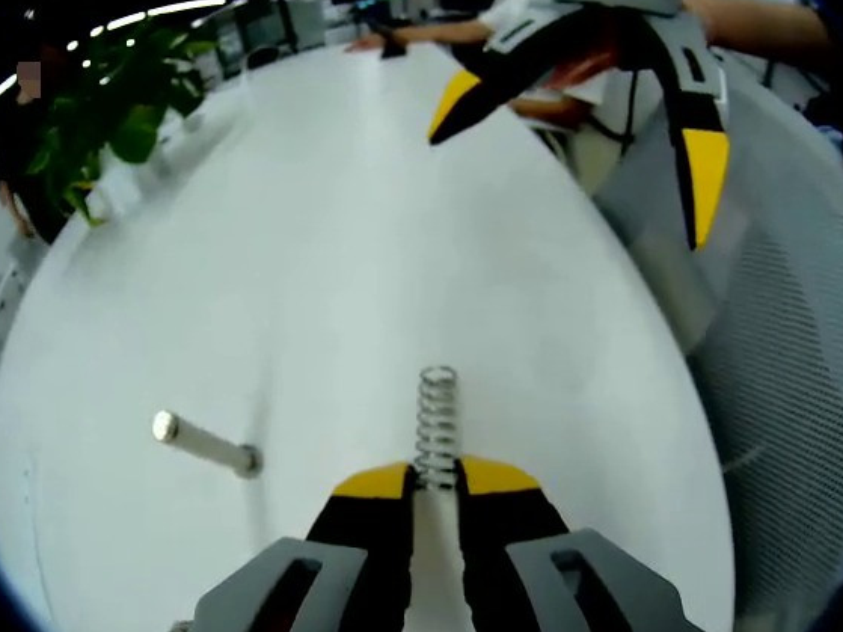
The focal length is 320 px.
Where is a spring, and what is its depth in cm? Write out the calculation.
Location: (436, 415)
Endpoints: (417, 425), (459, 429)
Apparent size = √((459 − 417)² + (429 − 425)²) = 42 px
True size ≈ 1.8 cm
Distance = focal length × true size ÷ apparent size = 320 × 1.8 ÷ 42 = 13.7 cm
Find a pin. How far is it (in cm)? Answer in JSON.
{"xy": [204, 444], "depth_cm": 9.1}
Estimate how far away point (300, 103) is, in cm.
42.9
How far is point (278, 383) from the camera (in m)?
0.146
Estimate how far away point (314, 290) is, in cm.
17.9
